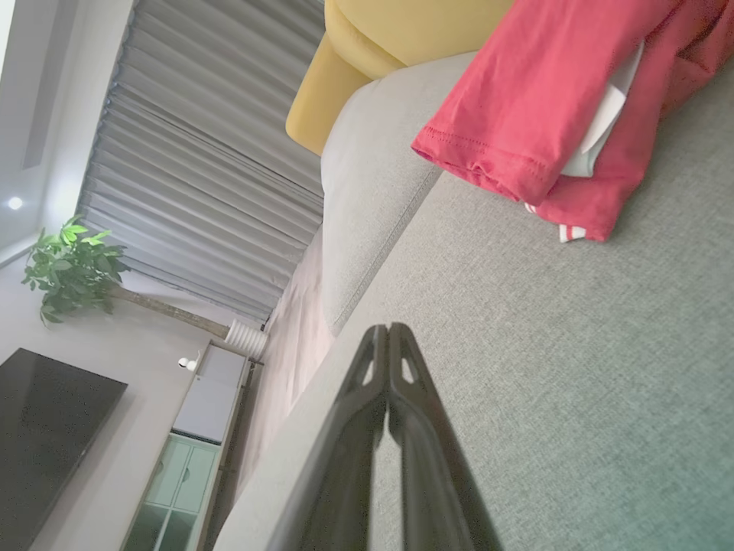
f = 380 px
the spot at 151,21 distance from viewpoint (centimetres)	308
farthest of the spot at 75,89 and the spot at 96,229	spot at 96,229
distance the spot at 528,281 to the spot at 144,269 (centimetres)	441
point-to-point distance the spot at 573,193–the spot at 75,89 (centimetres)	415
